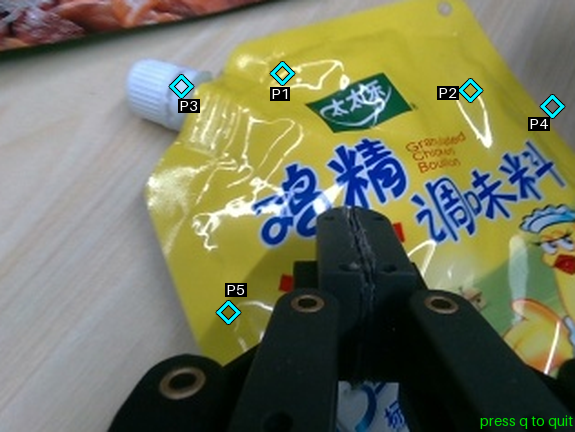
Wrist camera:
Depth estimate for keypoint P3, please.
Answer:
12.5 centimeters.
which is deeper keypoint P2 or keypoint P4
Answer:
Keypoint P4.
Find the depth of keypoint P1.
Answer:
12.4 centimeters.
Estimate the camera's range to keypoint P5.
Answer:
9.2 centimeters.
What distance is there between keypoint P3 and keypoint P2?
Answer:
10.0 centimeters.
